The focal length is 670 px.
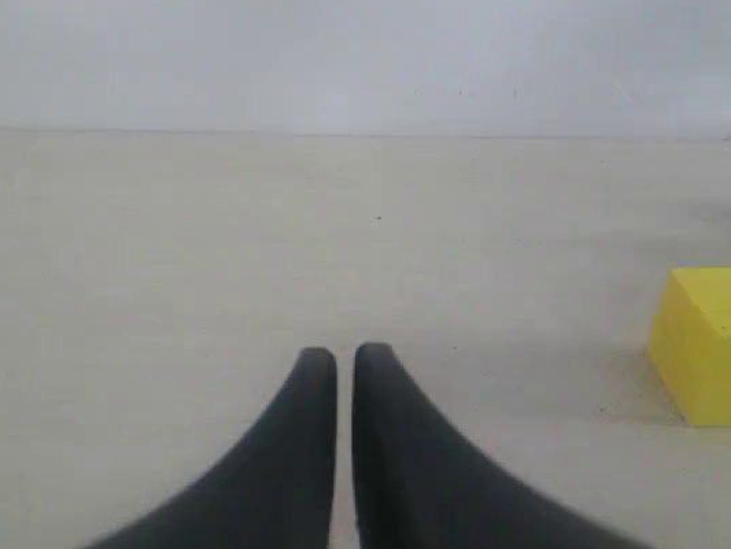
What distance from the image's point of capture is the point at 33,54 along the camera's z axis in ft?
2.066

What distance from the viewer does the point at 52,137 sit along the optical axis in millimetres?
662

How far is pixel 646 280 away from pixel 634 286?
1.3 cm

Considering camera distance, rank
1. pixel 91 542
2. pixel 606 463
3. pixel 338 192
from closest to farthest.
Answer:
pixel 91 542 < pixel 606 463 < pixel 338 192

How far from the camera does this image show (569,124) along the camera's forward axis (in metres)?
0.672

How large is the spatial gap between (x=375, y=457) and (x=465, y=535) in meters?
0.022

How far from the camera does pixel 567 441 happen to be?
1.148 ft

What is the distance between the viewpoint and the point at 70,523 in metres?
0.302

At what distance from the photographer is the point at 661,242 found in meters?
0.515

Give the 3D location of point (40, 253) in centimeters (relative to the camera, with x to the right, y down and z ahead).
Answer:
(-23.4, -1.5, 48.3)

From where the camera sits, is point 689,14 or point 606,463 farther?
point 689,14

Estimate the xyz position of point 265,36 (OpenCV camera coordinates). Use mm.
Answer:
(-93, -222, 619)

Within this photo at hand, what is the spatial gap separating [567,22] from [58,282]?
485 mm

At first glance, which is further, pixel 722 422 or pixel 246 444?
pixel 722 422

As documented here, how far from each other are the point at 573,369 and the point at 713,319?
8.0 cm

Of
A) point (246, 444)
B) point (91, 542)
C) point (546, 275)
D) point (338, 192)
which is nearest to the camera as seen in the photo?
point (246, 444)

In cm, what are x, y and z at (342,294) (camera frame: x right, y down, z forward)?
(-1.6, 1.3, 45.0)

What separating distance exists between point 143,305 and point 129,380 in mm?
71

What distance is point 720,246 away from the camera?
513 millimetres

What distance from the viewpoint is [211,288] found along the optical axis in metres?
0.451

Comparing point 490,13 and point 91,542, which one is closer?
point 91,542

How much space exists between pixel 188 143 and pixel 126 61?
0.310 ft

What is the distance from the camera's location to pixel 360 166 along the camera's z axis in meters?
0.619
